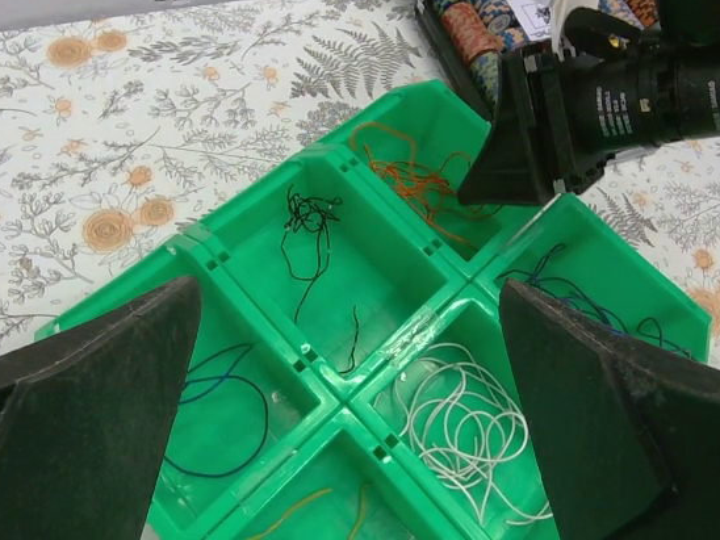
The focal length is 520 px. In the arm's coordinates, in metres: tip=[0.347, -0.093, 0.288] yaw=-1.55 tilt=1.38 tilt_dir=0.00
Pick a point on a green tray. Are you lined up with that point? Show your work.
Green tray: pixel (386, 271)
Spot straight below the gripper: (300, 424)
Error right in the image ≈ 0.064 m
Error up in the image ≈ 0.120 m
Image right, in the arm's axes = (cos(yaw), sin(yaw)) = (cos(-1.55), sin(-1.55)) = (0.021, -1.000)
Image up, in the arm's axes = (-sin(yaw), cos(yaw)) = (1.000, 0.021)
Move = error right · image right + error up · image up = 0.064 · (0.021, -1.000) + 0.120 · (1.000, 0.021) = (0.121, -0.061) m
Target = tip + move = (0.347, -0.093) + (0.121, -0.061) = (0.468, -0.154) m
Distance to move = √(0.121² + (-0.061)²) = 0.136 m
Lined up (within 0.02 m)? 0.136 ≥ 0.02, so no
